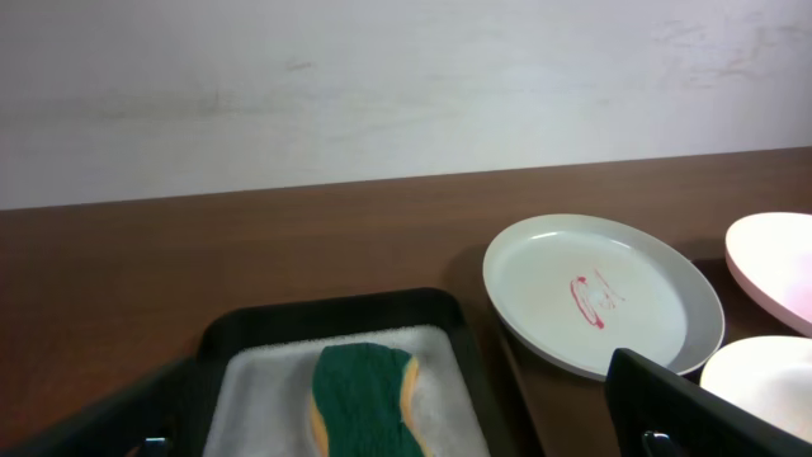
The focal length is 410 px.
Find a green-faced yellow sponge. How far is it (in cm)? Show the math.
Pixel: (364, 376)
Edge pixels: (311, 399), (410, 399)
Apparent size = 410 - 311 = 99 px
Physical size: about 6.4 cm
Depth = focal length * physical size / apparent size = 410 * 6.4 / 99 = 26.5 cm
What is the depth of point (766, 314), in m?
0.351
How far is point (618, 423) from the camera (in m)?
0.091
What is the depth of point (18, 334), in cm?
35.4
